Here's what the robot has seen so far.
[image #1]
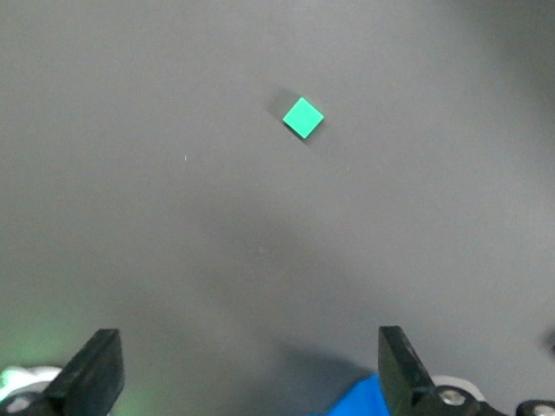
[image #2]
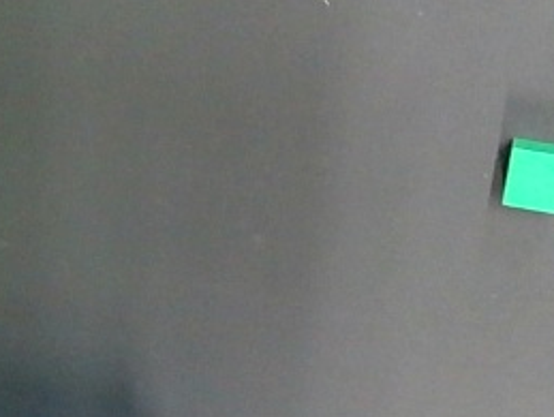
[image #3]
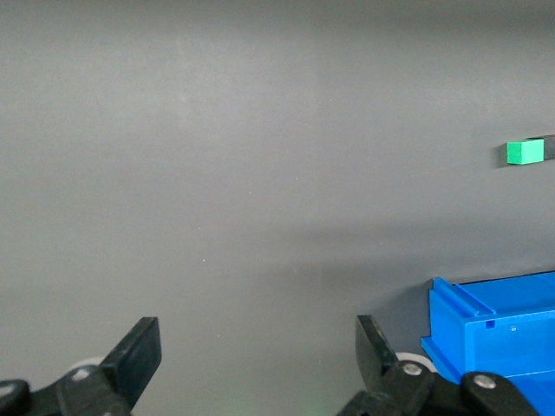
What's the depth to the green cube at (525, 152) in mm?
529
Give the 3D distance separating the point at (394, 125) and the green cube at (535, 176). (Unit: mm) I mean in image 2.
96
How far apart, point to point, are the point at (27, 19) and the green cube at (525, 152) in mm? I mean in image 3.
788
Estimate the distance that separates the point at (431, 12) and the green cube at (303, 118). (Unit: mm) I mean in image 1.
195
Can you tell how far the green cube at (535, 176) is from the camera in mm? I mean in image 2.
467
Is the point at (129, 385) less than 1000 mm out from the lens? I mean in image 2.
Yes.
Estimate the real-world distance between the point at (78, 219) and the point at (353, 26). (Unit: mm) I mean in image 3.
540
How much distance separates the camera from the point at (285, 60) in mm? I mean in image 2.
524
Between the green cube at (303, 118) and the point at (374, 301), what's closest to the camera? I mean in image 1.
green cube at (303, 118)
